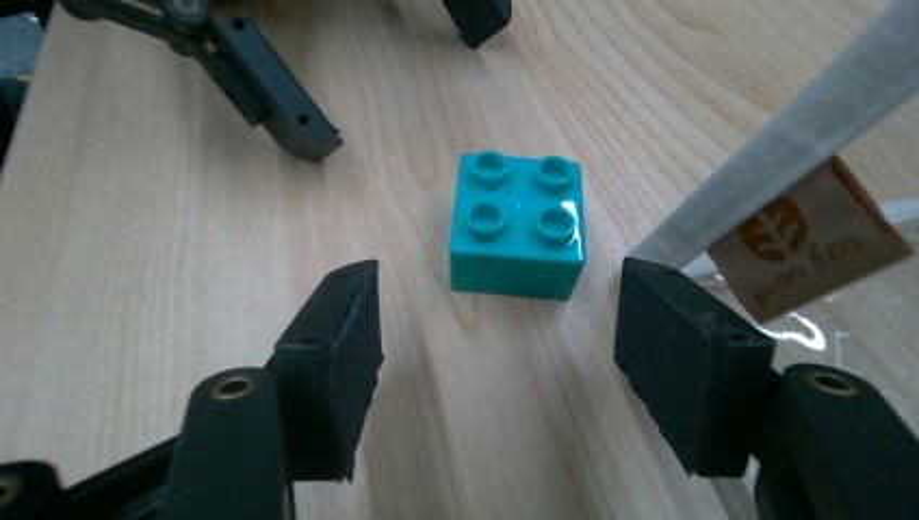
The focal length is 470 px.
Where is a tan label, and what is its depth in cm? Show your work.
Location: (809, 239)
Endpoints: (742, 300), (874, 202)
Apparent size = √((874 − 742)² + (300 − 202)²) = 164 px
Physical size ≈ 2.9 cm
Depth = focal length × physical size ÷ apparent size = 470 × 2.9 ÷ 164 = 8.3 cm
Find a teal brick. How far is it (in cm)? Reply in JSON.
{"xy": [519, 224], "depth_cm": 11.1}
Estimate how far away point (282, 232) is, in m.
0.13
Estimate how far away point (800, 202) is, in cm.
7.7
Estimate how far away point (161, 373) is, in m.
0.11
